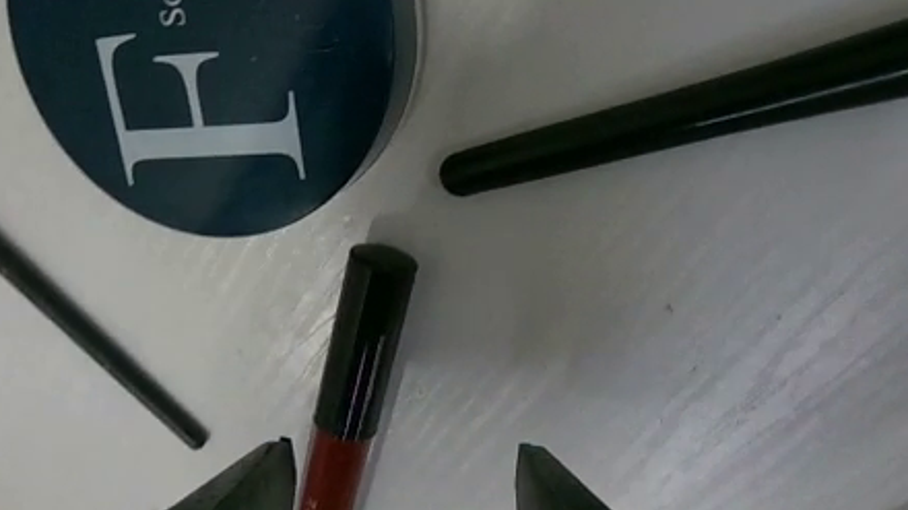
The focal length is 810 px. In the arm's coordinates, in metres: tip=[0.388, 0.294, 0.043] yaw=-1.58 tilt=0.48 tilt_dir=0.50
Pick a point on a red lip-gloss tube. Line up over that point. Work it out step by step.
Red lip-gloss tube: pixel (380, 271)
Where the gripper would land: (435, 403)
Gap right in the picture ≈ -0.008 m
Gap up in the picture ≈ 0.032 m
Picture right, in the arm's axes = (cos(yaw), sin(yaw)) = (cos(-1.58), sin(-1.58)) = (-0.009, -1.000)
Picture up, in the arm's axes = (-sin(yaw), cos(yaw)) = (1.000, -0.009)
Move = gap right × picture right + gap up × picture up = -0.008 × (-0.009, -1.000) + 0.032 × (1.000, -0.009) = (0.032, 0.008) m
New position = tip + move = (0.388, 0.294) + (0.032, 0.008) = (0.420, 0.302) m
Length of the move = √(0.032² + 0.008²) = 0.033 m
Lined up before moving (within 0.02 m)? 0.033 ≥ 0.02, so no
